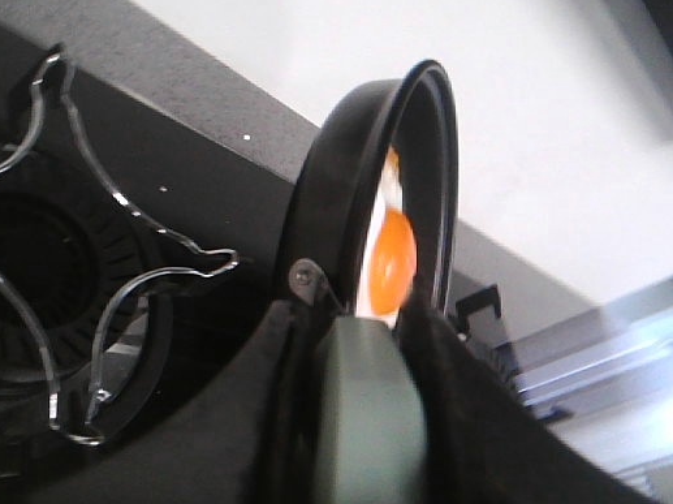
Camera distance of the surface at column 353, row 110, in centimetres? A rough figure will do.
17 cm
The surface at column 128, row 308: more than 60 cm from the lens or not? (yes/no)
No
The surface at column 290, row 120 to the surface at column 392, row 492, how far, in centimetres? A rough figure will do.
56 cm
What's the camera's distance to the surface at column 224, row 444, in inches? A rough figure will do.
3 in
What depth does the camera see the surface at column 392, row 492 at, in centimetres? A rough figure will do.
8 cm
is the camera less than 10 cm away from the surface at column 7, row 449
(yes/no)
No
